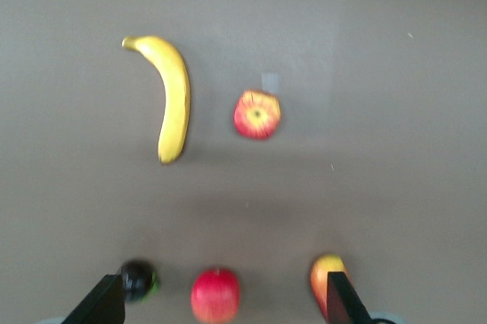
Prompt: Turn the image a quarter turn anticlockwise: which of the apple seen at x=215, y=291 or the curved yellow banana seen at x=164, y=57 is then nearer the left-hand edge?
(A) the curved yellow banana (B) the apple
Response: A

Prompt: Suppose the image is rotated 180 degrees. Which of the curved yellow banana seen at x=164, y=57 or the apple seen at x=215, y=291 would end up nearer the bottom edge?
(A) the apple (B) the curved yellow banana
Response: B

